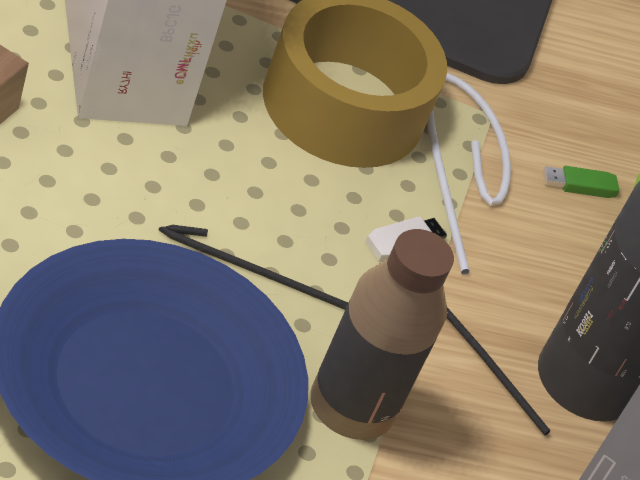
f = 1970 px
**Could you figure out which of the bottle at <384, 338> and the surface at <304, 111> is farther away?**
surface at <304, 111>

**Could you figure out which of the surface at <493, 178> and the surface at <135, 442> is farther away?**
surface at <493, 178>

**Could you figure out which of the surface at <639, 106> and the surface at <517, 384> is farther away?**
surface at <639, 106>

**Could you figure out which of the USB stick at <582, 181> and the surface at <621, 253> is farther away?**
USB stick at <582, 181>

**What is the distance between the camera and the surface at <260, 419> in centimetres? Digits only.**
100.3

**How far do you reckon the bottle at <384, 338> is from the USB stick at <582, 181> in centimetres? Digits only.**
27.4

